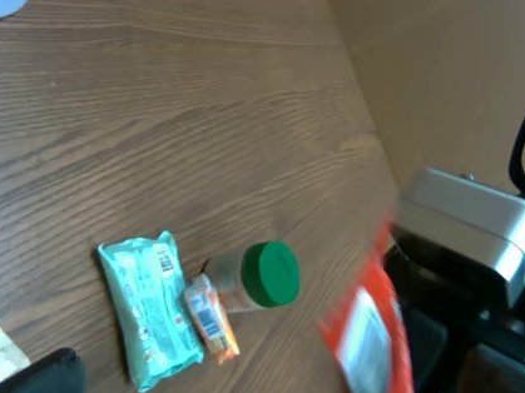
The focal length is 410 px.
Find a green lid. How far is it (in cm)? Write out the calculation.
Position in the image: (270, 267)
Edge pixels: (264, 243), (276, 306)
Span in the image = √((276 - 264)² + (306 - 243)²) = 64 px
Real span ≈ 6.2 cm
Distance = focal length · real span / span in the image = 410 · 6.2 / 64 = 39.7 cm
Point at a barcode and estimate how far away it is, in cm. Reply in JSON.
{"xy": [206, 314], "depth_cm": 37.2}
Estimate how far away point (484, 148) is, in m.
0.85
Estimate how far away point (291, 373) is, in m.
0.52
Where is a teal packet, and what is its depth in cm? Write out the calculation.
Position in the image: (139, 260)
Edge pixels: (135, 238), (169, 376)
Span in the image = √((169 - 135)² + (376 - 238)²) = 142 px
Real span ≈ 12.6 cm
Distance = focal length · real span / span in the image = 410 · 12.6 / 142 = 36.4 cm
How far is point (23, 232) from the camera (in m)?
0.31
